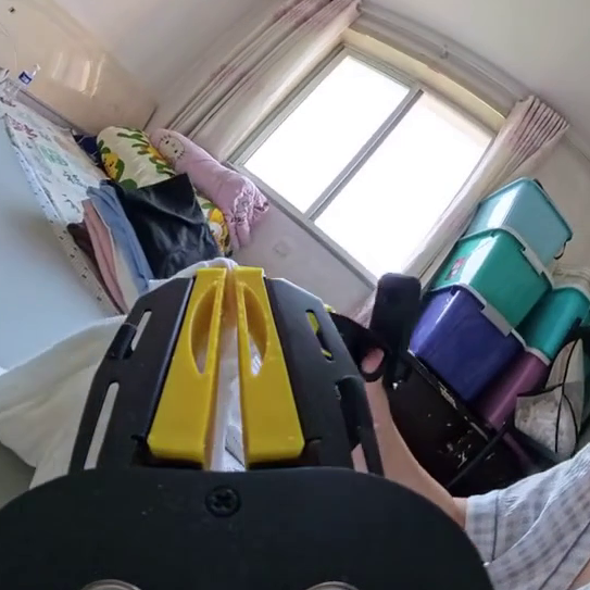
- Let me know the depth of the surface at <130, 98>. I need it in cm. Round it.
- around 181 cm
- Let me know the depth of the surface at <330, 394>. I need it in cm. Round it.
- around 8 cm
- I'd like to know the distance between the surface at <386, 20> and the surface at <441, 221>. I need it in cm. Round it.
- around 174 cm
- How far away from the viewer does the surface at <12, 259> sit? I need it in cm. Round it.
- around 32 cm
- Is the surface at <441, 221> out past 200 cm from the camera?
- no
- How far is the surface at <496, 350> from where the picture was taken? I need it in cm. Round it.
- around 110 cm
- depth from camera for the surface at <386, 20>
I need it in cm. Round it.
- around 178 cm
